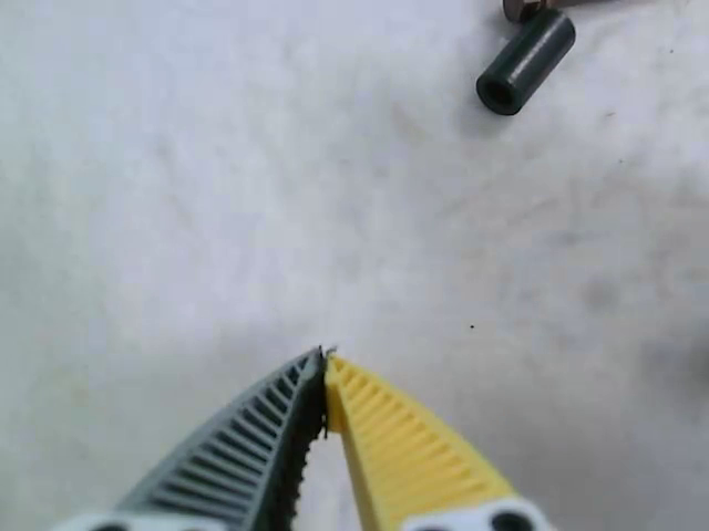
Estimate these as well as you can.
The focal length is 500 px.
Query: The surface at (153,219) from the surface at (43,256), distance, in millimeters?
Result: approximately 37mm
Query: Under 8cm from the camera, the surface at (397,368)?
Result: nope
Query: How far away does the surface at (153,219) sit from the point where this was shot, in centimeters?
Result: approximately 16.7cm
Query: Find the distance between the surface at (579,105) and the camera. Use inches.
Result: approximately 6.9in
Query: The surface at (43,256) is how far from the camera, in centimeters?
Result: approximately 16.4cm
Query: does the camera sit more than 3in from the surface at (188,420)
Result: yep
